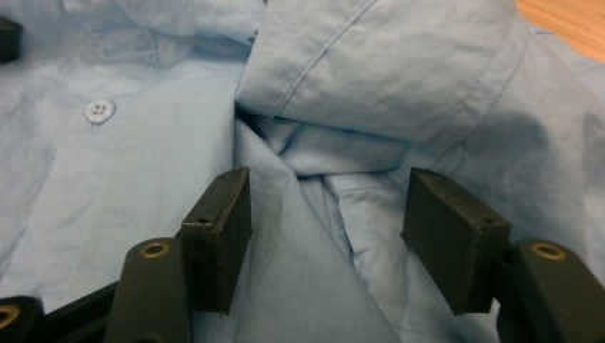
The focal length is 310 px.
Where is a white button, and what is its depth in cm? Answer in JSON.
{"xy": [100, 110], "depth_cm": 11.2}
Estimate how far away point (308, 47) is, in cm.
8.9
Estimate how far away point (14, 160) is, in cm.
10.3
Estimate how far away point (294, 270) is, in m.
0.085
